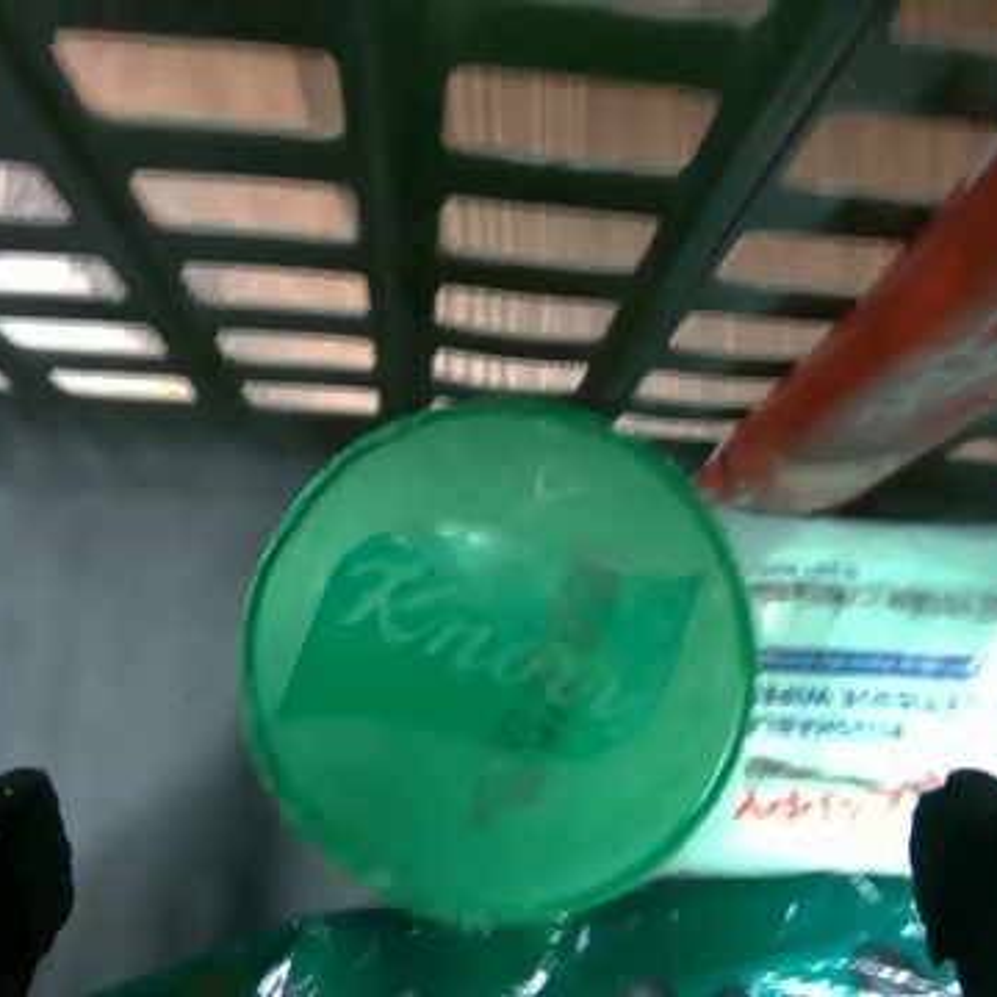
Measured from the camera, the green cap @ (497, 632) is 0.111 meters away.
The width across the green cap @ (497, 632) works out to 0.064 meters.
